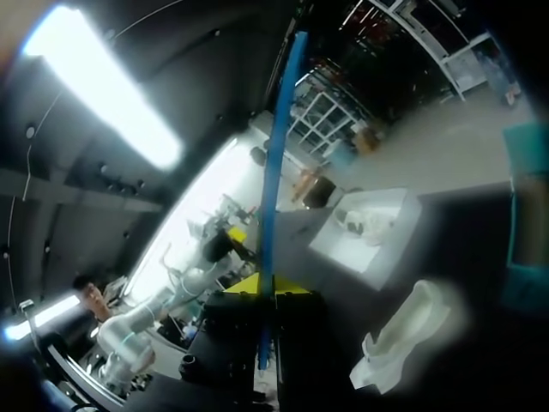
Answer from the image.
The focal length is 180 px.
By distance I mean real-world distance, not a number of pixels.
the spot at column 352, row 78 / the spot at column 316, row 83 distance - 0.85 meters
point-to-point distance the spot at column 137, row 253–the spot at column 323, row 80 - 5.96 meters
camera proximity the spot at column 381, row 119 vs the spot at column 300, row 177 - the spot at column 381, row 119
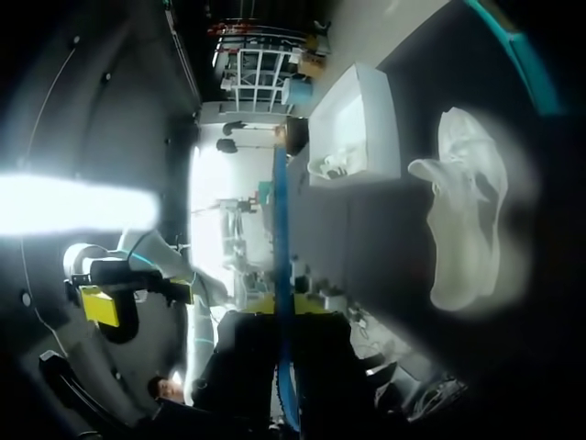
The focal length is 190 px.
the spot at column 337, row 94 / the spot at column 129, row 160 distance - 3.48 meters
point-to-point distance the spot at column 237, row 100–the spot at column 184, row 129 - 1.62 meters
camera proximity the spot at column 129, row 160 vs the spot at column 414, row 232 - the spot at column 414, row 232
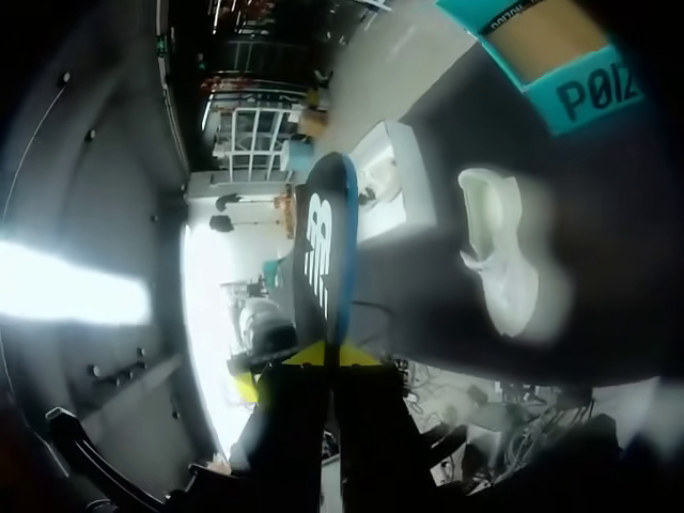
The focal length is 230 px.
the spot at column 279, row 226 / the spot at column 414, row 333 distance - 4.53 meters
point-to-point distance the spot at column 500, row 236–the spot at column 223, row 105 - 3.48 meters
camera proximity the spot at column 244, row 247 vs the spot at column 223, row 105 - the spot at column 223, row 105
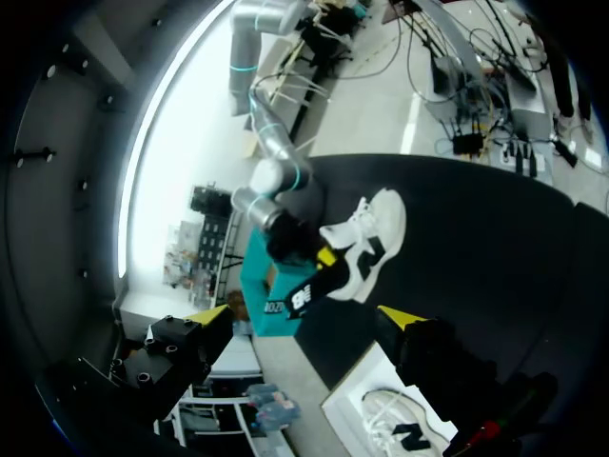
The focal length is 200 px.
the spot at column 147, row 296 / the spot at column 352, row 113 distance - 4.46 meters
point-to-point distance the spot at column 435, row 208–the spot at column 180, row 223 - 3.09 meters
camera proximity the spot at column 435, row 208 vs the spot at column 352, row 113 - the spot at column 435, row 208
